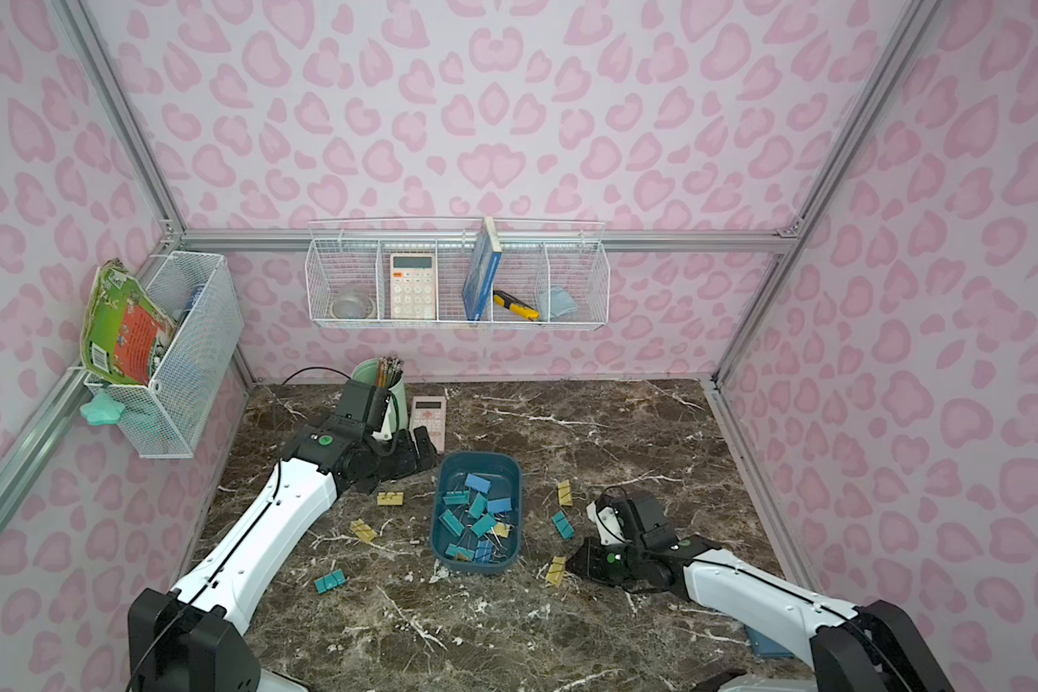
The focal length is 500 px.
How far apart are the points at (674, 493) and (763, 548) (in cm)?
18.2
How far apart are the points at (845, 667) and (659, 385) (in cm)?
86.9
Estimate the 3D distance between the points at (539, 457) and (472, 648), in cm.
42.2
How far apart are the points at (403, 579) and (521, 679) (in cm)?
26.2
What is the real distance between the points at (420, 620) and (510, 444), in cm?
42.6
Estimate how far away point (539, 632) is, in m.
0.85
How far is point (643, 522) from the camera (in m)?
0.70
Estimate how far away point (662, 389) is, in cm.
121.2
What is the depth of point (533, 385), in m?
1.23
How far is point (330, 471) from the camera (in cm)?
54.2
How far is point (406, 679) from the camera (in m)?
0.80
